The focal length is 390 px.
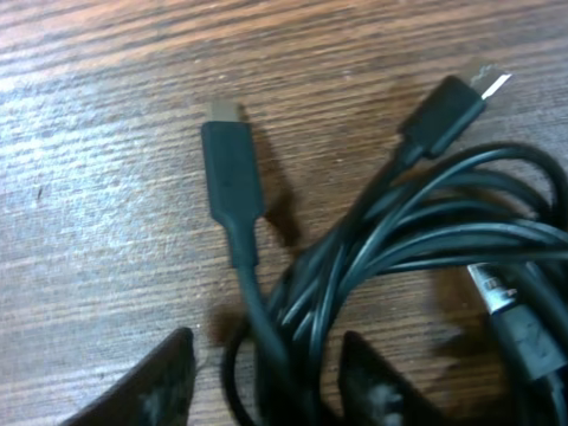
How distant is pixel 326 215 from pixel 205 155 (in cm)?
3.4

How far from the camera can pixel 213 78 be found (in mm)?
96

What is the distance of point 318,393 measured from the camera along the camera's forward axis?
9.0 cm

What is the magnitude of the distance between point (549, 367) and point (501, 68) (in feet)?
0.237

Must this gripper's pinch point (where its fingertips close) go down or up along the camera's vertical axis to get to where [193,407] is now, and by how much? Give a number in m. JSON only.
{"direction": "down", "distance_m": 0.021}

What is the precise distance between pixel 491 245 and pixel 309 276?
0.043 meters

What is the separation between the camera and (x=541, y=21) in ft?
0.305

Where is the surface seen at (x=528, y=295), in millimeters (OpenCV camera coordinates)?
(57, 19, 90)

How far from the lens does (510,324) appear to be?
92mm

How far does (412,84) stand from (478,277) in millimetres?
50

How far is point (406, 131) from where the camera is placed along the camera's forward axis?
0.300 feet

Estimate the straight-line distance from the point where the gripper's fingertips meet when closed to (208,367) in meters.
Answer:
0.022

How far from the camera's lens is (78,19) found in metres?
0.095

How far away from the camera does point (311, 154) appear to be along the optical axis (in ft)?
0.321

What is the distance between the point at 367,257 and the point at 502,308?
36mm

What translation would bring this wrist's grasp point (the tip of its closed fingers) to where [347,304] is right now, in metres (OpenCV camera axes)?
(0.021, -0.010, 0.008)

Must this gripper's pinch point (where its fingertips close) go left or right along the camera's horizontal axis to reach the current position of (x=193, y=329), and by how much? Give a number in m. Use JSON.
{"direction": "left", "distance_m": 0.021}

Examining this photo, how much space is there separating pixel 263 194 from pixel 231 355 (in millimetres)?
45

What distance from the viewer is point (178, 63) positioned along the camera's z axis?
9.6 cm

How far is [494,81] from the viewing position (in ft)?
0.311

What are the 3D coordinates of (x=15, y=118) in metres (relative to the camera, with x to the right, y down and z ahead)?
(-0.071, -0.025, 0.098)

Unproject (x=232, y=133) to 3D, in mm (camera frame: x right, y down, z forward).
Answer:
(-12, -19, 91)
